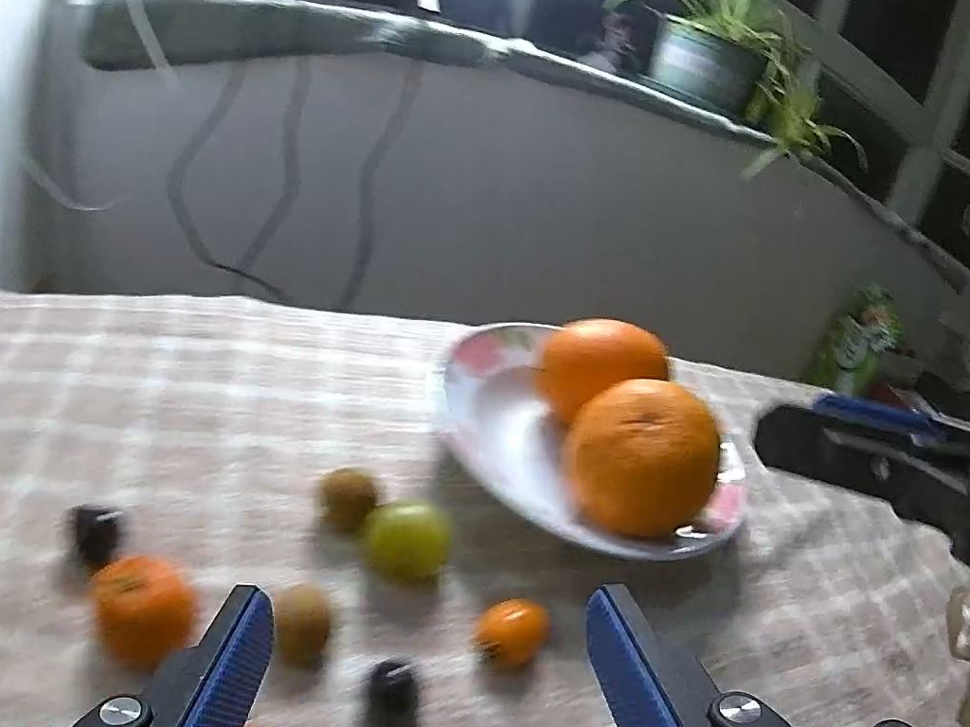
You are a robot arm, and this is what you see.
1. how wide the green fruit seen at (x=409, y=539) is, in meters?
about 0.04 m
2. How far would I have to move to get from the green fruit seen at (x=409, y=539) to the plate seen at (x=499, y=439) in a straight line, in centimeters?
about 10 cm
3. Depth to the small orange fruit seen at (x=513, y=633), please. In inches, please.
about 8 in
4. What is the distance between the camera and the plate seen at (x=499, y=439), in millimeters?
about 300 mm
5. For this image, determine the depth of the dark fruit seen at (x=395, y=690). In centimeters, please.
about 18 cm
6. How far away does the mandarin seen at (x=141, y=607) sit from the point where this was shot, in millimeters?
about 167 mm
